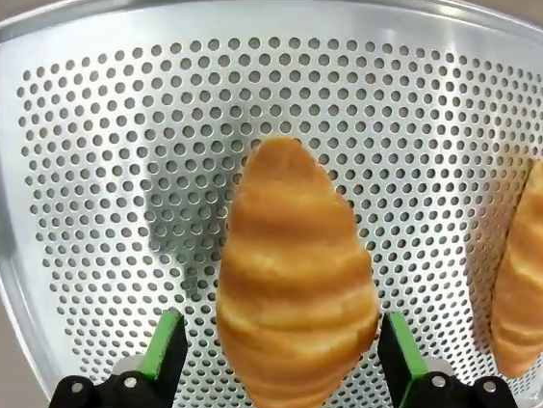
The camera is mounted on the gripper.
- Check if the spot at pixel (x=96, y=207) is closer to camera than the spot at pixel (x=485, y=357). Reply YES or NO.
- YES
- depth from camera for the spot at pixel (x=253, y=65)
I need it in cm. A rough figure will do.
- 13 centimeters
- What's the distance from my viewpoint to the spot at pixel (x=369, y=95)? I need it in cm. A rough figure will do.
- 14 centimeters
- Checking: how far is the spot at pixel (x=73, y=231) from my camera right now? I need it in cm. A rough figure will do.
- 15 centimeters
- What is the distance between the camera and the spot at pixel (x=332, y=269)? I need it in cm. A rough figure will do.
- 12 centimeters
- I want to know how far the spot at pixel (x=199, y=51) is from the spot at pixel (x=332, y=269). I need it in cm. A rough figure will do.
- 10 centimeters
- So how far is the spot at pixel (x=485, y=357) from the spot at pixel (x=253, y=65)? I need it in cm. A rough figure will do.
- 24 centimeters
